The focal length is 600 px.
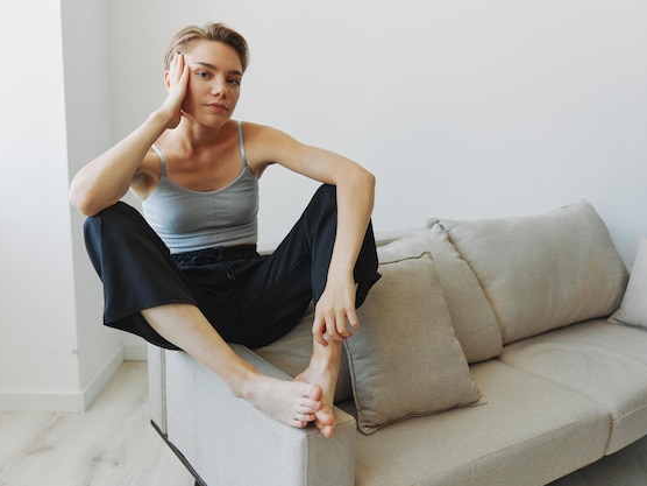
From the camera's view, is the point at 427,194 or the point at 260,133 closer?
the point at 260,133

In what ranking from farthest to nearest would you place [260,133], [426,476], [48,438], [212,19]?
[212,19] → [48,438] → [260,133] → [426,476]

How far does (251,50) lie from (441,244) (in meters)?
1.21

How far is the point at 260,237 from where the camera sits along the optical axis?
2.79 meters

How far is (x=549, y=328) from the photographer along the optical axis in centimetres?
231

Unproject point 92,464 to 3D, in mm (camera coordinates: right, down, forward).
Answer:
(-757, 725, 1976)

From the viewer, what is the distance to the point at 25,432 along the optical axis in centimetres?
218

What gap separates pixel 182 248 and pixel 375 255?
542 mm

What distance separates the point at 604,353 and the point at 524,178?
1.02 metres

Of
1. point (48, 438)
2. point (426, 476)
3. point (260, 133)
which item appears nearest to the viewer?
point (426, 476)

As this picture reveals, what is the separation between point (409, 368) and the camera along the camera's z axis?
1.60m

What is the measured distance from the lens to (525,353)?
2.10 metres

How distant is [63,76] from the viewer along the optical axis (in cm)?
219

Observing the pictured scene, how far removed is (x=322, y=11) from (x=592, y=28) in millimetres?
1223

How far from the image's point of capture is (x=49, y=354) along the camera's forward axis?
2.36m

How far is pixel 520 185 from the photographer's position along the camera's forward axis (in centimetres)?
285

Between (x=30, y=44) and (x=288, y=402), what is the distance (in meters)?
1.73

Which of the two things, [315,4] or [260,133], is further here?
[315,4]

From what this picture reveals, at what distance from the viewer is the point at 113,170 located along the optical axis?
53.2 inches

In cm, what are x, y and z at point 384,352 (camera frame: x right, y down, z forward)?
(16, 29, 158)

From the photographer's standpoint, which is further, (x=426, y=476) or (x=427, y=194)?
(x=427, y=194)

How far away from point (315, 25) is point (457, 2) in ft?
2.12

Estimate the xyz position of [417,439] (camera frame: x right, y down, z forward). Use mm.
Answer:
(230, 483, 1484)
